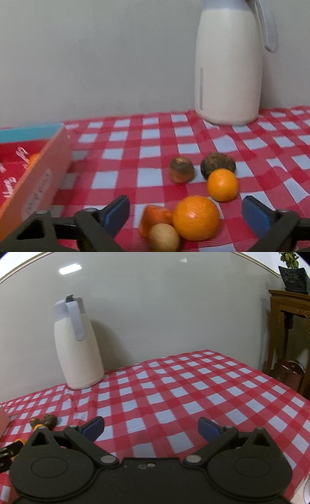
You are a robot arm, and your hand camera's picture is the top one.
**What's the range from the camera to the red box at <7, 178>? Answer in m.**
0.265 m

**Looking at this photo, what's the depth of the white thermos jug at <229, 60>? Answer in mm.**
337 mm

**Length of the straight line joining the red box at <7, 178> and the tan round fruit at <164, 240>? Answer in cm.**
25.6 cm

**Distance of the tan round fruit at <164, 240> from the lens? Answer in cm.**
14.7 cm

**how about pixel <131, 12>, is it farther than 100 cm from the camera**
No

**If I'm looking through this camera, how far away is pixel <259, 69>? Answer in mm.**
354 mm

